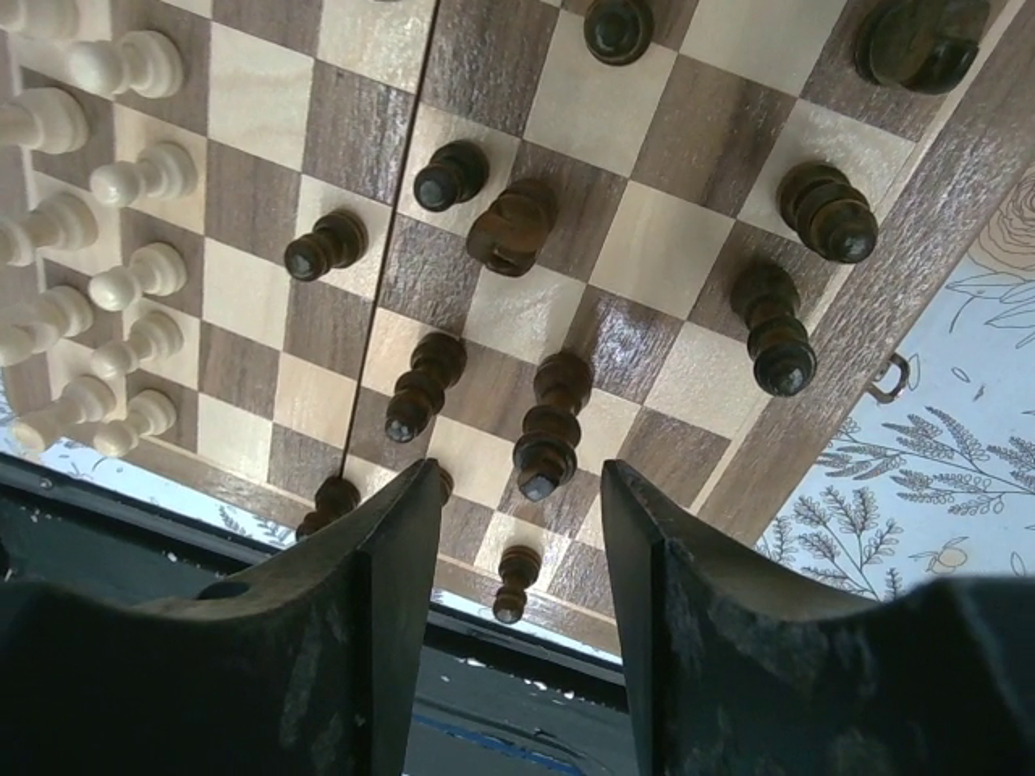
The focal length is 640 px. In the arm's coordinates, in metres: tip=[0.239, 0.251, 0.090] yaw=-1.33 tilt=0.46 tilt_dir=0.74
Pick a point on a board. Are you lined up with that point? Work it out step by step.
Board: pixel (662, 243)
Where the gripper would land: (520, 468)
Error right in the image ~ 0.027 m
Error up in the image ~ 0.044 m
Image right, in the arm's axes = (cos(yaw), sin(yaw)) = (cos(-1.33), sin(-1.33)) = (0.238, -0.971)
Image up, in the arm's axes = (-sin(yaw), cos(yaw)) = (0.971, 0.238)
Move = error right * image right + error up * image up = 0.027 * (0.238, -0.971) + 0.044 * (0.971, 0.238) = (0.049, -0.016) m
New position = tip + move = (0.239, 0.251) + (0.049, -0.016) = (0.288, 0.235) m
Distance to move = sqrt(0.049**2 + (-0.016)**2) = 0.052 m
Lined up (within 0.02 m)? 0.052 >= 0.02, so no
